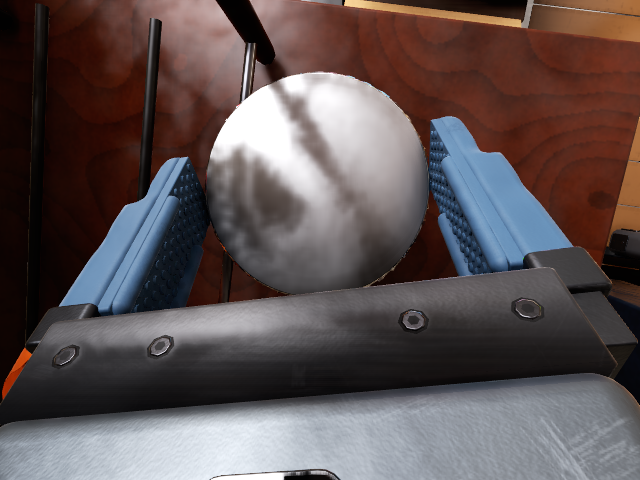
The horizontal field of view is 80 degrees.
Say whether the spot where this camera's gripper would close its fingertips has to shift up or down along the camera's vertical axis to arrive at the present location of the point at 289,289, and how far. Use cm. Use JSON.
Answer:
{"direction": "down", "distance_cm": 4.8}

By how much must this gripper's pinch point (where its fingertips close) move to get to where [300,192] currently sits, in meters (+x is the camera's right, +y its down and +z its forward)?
(-0.005, 0.009, 0.000)

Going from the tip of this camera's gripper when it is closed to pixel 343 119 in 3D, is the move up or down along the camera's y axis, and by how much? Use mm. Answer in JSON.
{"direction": "up", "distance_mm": 19}

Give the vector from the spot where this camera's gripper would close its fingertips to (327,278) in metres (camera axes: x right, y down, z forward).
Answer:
(0.006, 0.043, 0.000)

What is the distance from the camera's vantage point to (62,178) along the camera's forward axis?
0.245 meters

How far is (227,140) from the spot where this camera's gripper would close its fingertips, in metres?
0.036

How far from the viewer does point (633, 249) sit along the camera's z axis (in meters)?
0.731

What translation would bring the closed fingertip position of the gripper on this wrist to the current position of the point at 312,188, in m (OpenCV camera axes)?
(0.000, 0.007, 0.000)

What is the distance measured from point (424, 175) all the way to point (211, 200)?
0.085 m

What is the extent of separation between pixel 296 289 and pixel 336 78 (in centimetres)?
8.4

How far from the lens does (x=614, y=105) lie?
219mm

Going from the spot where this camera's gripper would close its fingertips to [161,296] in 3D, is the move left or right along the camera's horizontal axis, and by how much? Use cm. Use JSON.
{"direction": "left", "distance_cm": 4.4}

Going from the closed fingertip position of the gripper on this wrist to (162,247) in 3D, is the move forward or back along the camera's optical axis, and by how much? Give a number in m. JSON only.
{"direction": "back", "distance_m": 0.033}

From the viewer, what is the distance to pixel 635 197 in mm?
783

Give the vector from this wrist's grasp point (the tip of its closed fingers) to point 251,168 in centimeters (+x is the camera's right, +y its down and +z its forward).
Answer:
(-2.4, -0.1, 0.1)

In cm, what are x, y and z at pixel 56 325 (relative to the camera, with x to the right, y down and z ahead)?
(-5.1, 1.7, 7.4)

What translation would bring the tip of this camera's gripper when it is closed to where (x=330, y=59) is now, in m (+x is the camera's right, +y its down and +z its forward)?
(0.009, -0.079, 0.074)

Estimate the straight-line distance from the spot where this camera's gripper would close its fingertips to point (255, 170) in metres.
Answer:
0.023

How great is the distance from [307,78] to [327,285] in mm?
82

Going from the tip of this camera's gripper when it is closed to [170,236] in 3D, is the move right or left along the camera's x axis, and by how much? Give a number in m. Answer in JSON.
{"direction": "left", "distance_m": 0.046}
